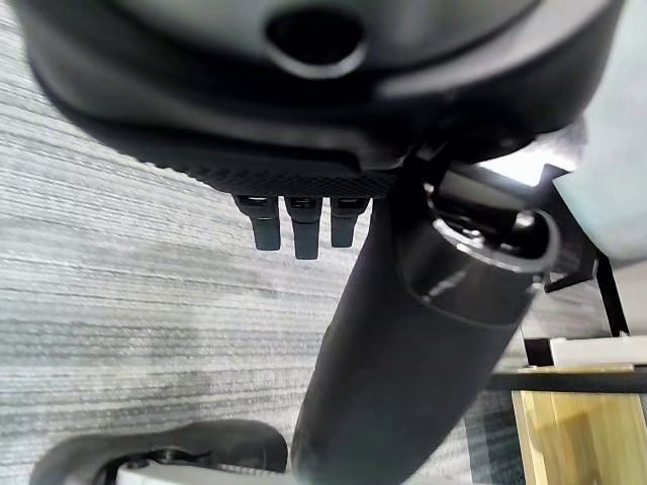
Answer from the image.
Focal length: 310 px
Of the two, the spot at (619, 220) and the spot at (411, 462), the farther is the spot at (619, 220).
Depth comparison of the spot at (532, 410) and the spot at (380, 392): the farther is the spot at (532, 410).
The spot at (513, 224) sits 6.0 centimetres from the camera.
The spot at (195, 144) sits 5.4 centimetres from the camera.
